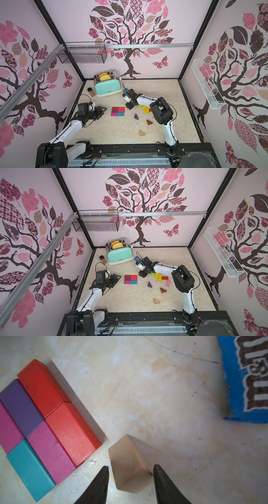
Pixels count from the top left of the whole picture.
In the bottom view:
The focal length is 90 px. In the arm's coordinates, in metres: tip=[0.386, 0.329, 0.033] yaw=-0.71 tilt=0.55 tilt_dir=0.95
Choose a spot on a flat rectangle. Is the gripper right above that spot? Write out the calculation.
Flat rectangle: at (43, 425)
Going straight down, the gripper lands at: (131, 470)
Offset right in the image ≈ -0.098 m
Offset up in the image ≈ 0.041 m
Image right, in the arm's axes = (cos(yaw), sin(yaw)) = (cos(-0.71), sin(-0.71)) = (0.758, -0.652)
Image up, in the arm's axes = (-sin(yaw), cos(yaw)) = (0.652, 0.758)
Move = offset right * image right + offset up * image up = -0.098 * (0.758, -0.652) + 0.041 * (0.652, 0.758) = (-0.048, 0.095) m
Target = tip + move = (0.386, 0.329) + (-0.048, 0.095) = (0.338, 0.424) m
Distance to move = sqrt((-0.048)^2 + 0.095^2) = 0.106 m
Lined up (within 0.02 m)? 0.106 >= 0.02, so no
